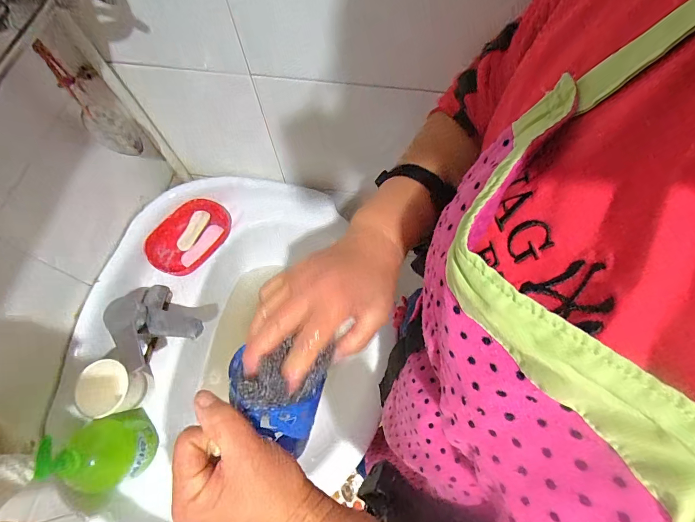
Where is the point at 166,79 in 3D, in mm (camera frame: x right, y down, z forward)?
(-250, -251, 518)

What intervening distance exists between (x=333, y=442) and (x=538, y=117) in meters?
0.505

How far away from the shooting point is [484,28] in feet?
1.712

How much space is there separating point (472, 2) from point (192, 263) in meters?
0.567

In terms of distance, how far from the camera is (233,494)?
228 millimetres

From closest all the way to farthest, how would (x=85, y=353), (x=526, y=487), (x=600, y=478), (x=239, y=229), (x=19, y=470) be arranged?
1. (x=600, y=478)
2. (x=526, y=487)
3. (x=19, y=470)
4. (x=85, y=353)
5. (x=239, y=229)

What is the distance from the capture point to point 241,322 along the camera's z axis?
726 mm

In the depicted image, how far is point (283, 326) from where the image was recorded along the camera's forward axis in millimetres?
278

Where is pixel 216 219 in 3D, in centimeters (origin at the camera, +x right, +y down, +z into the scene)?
(-23.6, -7.5, 67.2)

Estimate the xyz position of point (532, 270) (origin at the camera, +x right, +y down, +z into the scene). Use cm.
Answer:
(9.5, 0.5, 19.2)

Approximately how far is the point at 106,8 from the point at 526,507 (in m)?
0.570

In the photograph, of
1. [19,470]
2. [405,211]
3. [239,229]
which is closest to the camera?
[405,211]

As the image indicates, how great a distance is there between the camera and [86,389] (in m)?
0.517

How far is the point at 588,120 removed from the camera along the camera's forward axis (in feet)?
0.602

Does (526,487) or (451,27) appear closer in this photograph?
(526,487)

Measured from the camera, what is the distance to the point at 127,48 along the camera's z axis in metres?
0.467

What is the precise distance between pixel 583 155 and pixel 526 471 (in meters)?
0.152

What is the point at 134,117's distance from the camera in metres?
0.584

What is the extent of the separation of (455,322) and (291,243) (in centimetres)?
54.0

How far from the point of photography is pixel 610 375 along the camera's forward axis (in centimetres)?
12.6

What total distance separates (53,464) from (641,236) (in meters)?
0.558

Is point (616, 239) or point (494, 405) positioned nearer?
point (616, 239)

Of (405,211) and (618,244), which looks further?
(405,211)
